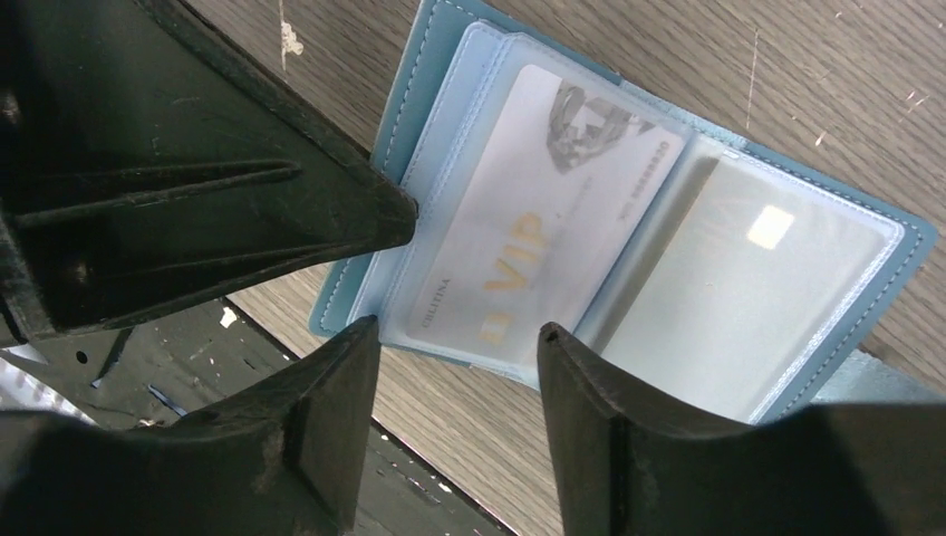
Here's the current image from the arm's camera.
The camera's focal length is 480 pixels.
- Taking the card holder @ column 743, row 362 as the fixed target, in which direction, right or left, must the whitish-grey credit card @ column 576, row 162 travel within the frame?
1) right 2) left
- 1) right
- On the screen, which way vertically is the whitish-grey credit card from the card holder @ column 743, row 362? Up or down?
1) up 2) down
- 1) up
